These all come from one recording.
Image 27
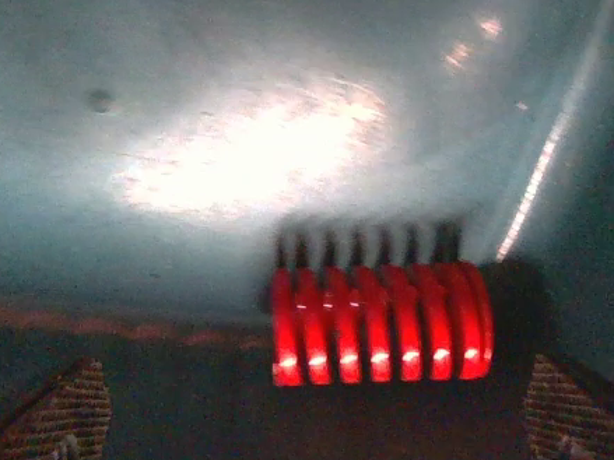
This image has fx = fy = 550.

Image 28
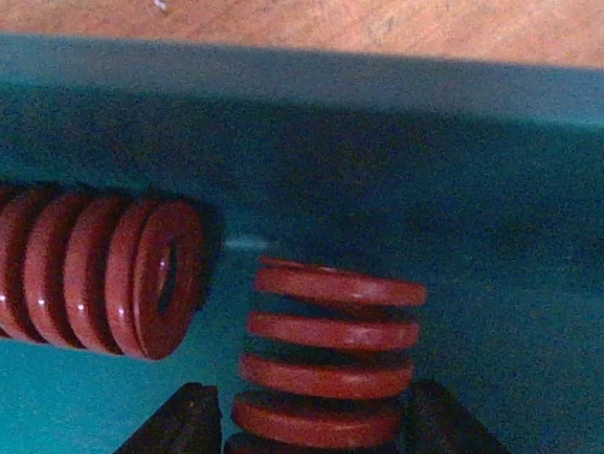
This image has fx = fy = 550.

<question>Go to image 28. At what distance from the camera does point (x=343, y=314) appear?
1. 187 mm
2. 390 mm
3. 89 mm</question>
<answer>3</answer>
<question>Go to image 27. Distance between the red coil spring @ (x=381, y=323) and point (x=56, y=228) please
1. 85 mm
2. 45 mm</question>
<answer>1</answer>
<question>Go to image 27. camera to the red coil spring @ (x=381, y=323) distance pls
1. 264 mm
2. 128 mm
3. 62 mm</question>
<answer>2</answer>
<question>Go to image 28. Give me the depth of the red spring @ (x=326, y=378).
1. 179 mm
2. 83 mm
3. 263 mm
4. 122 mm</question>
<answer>2</answer>
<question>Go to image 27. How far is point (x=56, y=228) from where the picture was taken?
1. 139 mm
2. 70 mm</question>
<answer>1</answer>
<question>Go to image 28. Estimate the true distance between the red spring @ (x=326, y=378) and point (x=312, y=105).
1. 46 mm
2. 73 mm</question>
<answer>1</answer>
